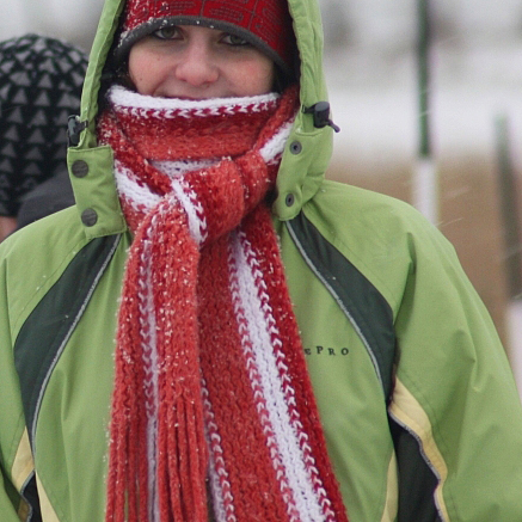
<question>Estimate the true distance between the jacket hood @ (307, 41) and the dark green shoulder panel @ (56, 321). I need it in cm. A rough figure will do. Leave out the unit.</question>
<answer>36</answer>
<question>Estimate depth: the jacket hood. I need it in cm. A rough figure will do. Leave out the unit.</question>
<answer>148</answer>
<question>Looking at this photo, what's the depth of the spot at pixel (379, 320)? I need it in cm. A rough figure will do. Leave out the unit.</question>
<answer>141</answer>
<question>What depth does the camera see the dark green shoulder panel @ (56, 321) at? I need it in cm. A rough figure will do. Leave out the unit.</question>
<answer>143</answer>
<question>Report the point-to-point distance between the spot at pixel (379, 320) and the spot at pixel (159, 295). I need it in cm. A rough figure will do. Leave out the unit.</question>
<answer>20</answer>
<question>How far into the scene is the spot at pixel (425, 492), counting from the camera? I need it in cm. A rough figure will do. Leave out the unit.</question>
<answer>140</answer>
